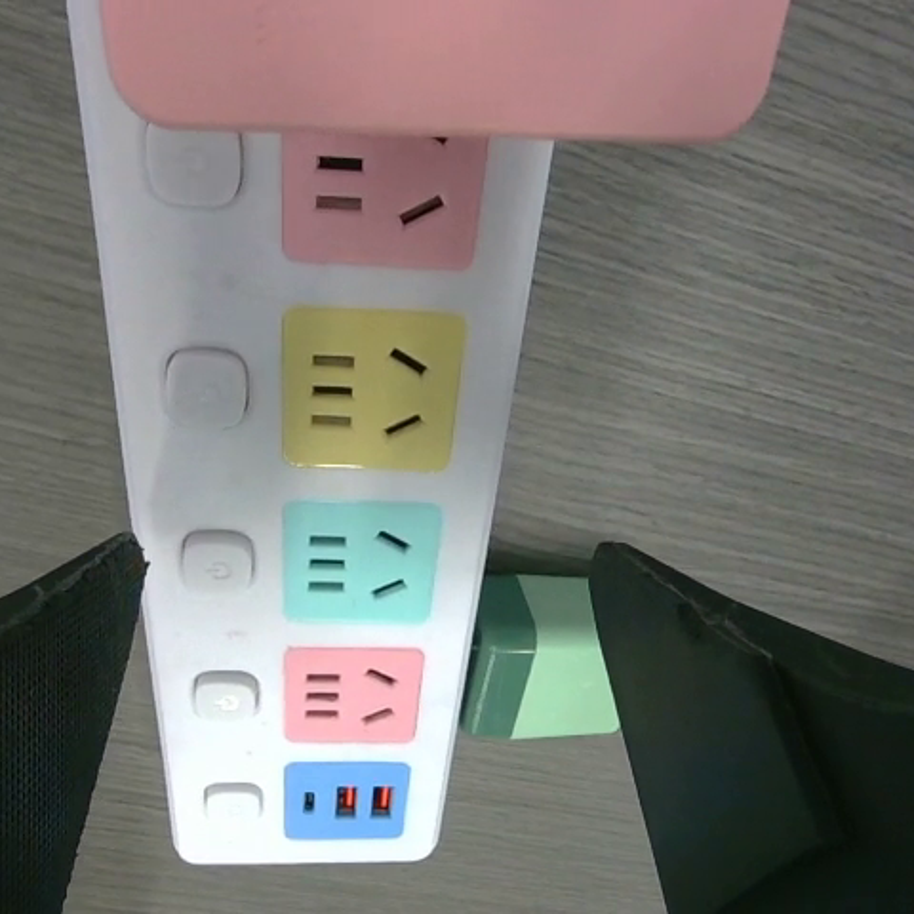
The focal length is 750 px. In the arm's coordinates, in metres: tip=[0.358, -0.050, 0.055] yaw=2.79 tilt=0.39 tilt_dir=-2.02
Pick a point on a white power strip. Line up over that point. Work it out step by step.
White power strip: at (315, 410)
Going straight down, the gripper lands at: (371, 521)
Gap right in the image ≈ -0.011 m
Gap up in the image ≈ 0.027 m
Image right, in the arm's axes = (cos(yaw), sin(yaw)) = (cos(2.79), sin(2.79)) = (-0.939, 0.344)
Image up, in the arm's axes = (-sin(yaw), cos(yaw)) = (-0.344, -0.939)
Move = gap right · image right + gap up · image up = -0.011 · (-0.939, 0.344) + 0.027 · (-0.344, -0.939) = (0.001, -0.029) m
Target = tip + move = (0.358, -0.050) + (0.001, -0.029) = (0.359, -0.079) m
Distance to move = √(0.001² + (-0.029)²) = 0.029 m
Already lined up (within 0.02 m)? 0.029 ≥ 0.02, so no
